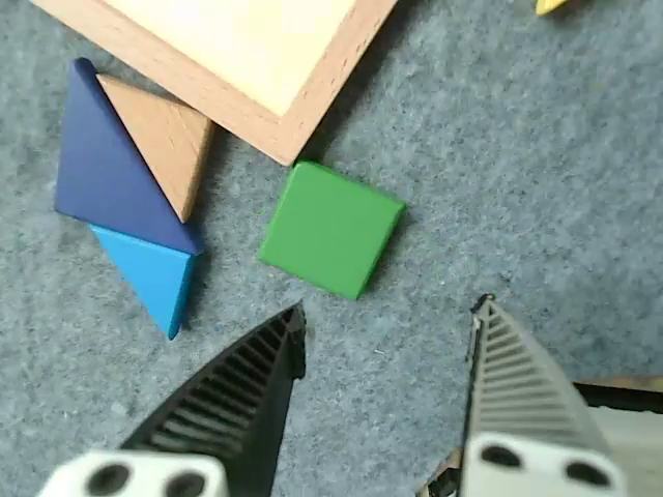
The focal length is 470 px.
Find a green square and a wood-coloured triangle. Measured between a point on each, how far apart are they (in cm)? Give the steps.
Green square: pixel (332, 228), depth ≈ 14.2 cm
Wood-coloured triangle: pixel (161, 140), depth ≈ 13.8 cm
Difference across the image ≈ 5.6 cm
Depth difference = 14.2 - 13.8 = 0.4 cm
Straight-line distance = √(difference across the image² + depth difference²) = √(5.6² + 0.4²) = 5.6 cm
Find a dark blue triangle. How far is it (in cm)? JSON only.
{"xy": [109, 176], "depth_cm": 14.2}
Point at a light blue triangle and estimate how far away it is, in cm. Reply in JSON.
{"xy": [155, 274], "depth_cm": 15.3}
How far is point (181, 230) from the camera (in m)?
0.15
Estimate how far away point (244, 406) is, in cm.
9.2
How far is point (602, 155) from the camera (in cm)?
13.8
